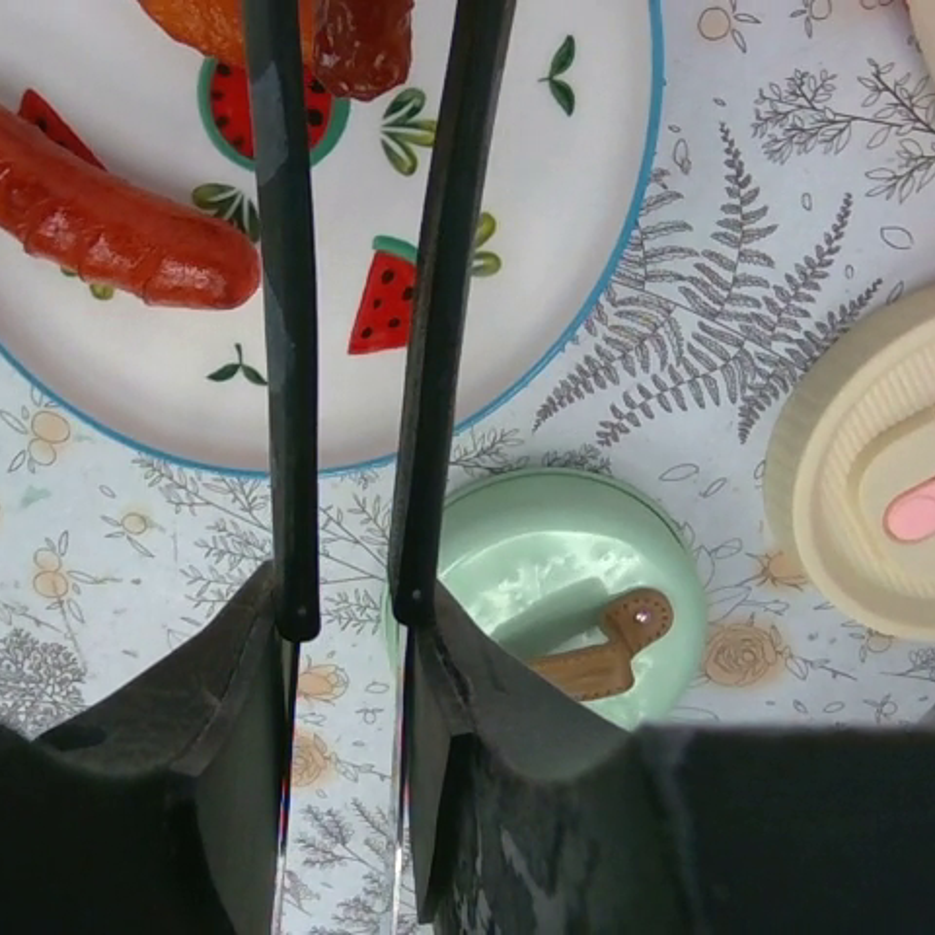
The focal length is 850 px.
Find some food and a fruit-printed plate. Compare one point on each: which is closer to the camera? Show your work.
Food: pixel (139, 244), depth: about 22.2 cm
Fruit-printed plate: pixel (150, 369), depth: about 26.1 cm
Depths: 22.2 < 26.1
Closer to the camera: food
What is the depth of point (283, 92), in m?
0.097
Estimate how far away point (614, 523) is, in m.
0.263
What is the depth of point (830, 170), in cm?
23.9
